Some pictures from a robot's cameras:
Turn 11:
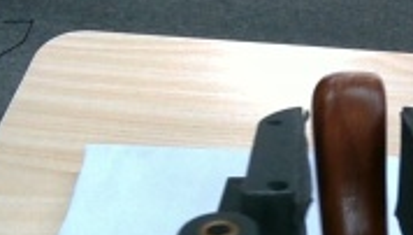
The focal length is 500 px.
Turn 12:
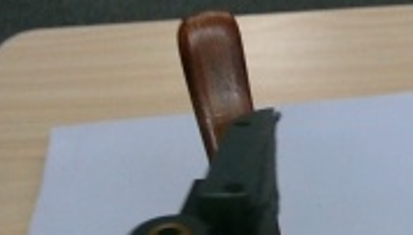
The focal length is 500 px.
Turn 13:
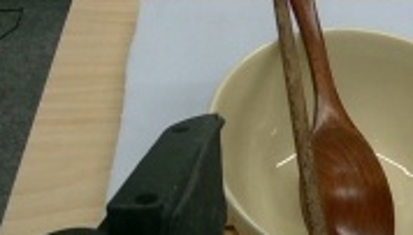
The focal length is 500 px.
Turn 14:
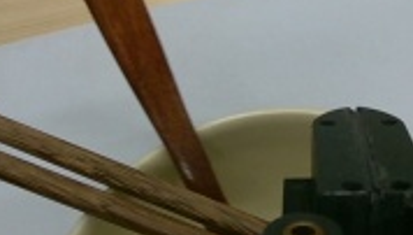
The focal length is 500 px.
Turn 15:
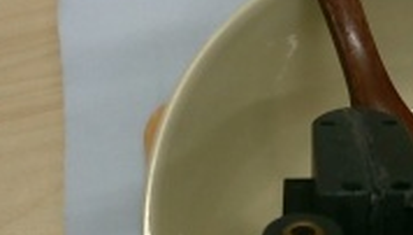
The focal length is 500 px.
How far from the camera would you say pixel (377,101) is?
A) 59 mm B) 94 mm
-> B
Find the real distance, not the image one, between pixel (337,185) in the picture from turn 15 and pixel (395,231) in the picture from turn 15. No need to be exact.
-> 11 mm
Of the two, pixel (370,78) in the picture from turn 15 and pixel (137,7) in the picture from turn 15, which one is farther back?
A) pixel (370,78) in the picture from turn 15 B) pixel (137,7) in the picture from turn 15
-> B
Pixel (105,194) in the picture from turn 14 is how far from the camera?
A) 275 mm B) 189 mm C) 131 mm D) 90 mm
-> C
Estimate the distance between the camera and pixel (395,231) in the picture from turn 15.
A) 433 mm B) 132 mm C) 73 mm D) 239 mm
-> C
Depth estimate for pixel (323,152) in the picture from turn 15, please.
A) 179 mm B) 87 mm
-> B
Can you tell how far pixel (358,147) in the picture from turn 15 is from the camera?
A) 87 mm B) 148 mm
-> A
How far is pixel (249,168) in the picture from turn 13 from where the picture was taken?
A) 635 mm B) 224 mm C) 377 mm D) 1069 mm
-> B
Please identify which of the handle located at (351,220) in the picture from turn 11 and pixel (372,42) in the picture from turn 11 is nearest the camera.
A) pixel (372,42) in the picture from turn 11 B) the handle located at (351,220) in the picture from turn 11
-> B
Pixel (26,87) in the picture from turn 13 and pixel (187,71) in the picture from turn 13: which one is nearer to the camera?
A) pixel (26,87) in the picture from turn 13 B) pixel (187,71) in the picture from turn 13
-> B
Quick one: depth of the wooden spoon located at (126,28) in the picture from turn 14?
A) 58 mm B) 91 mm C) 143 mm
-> C
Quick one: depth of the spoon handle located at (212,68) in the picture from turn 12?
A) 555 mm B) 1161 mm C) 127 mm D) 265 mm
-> C
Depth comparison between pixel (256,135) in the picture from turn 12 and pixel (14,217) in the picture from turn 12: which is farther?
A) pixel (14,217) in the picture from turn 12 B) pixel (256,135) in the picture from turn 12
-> A
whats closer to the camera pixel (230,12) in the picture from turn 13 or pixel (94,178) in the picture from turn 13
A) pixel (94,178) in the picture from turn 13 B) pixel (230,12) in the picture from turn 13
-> A
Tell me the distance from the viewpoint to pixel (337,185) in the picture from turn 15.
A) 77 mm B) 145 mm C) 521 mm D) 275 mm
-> A
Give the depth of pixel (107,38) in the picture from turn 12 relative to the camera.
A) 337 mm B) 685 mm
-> A
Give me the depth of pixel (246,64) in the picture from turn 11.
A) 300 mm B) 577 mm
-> A
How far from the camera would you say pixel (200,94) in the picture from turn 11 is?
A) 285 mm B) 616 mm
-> A
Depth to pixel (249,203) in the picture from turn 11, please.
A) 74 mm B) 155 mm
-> A
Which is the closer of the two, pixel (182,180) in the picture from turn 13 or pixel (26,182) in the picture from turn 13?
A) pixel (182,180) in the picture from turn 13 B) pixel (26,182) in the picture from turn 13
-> A
